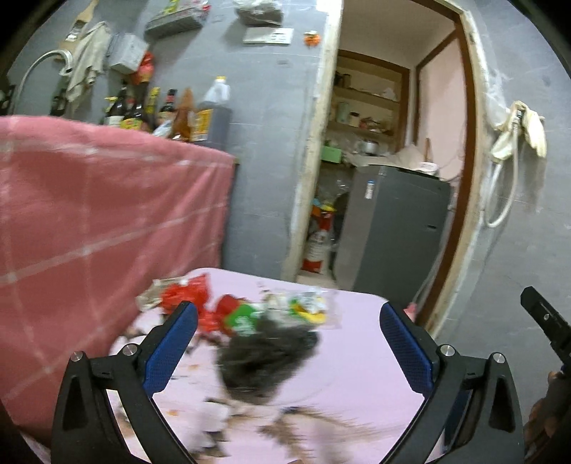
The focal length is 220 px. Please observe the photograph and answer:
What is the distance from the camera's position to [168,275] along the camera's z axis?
361mm

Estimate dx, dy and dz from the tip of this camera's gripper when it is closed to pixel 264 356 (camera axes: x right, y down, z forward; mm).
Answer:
(-21, 74, 55)

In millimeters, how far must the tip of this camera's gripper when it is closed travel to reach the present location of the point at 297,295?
302

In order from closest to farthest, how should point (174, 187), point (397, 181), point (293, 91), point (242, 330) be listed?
point (242, 330), point (174, 187), point (293, 91), point (397, 181)

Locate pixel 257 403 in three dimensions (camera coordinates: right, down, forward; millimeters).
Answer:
(-30, 167, 178)

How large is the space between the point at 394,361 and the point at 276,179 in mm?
597

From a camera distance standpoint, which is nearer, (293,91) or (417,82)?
(293,91)

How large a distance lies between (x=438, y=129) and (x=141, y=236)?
1753 millimetres

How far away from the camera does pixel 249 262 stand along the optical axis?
766 mm

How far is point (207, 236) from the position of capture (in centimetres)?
52.6

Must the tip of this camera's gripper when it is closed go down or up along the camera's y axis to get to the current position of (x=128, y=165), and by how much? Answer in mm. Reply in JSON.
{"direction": "up", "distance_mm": 127}

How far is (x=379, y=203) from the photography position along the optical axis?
40.18 inches

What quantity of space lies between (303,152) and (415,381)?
68.2 cm

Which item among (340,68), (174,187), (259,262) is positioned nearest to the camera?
(174,187)

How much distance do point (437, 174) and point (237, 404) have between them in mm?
1580

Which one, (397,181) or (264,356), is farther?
(397,181)

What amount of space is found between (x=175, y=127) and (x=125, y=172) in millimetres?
416

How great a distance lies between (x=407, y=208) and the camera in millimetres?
1019

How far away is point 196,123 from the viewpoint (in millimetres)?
520

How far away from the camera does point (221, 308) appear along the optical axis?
0.880ft

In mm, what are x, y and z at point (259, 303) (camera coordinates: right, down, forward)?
(-47, 111, 372)

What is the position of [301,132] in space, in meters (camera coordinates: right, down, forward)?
(0.047, -0.342, 0.636)

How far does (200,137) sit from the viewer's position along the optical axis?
1.681 feet

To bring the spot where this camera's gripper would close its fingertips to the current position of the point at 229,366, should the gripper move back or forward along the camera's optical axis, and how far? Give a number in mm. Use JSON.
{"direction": "forward", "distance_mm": 49}

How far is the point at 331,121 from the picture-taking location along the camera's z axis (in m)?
1.720

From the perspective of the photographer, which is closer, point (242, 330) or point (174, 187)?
point (242, 330)

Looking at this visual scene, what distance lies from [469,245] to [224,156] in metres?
0.956
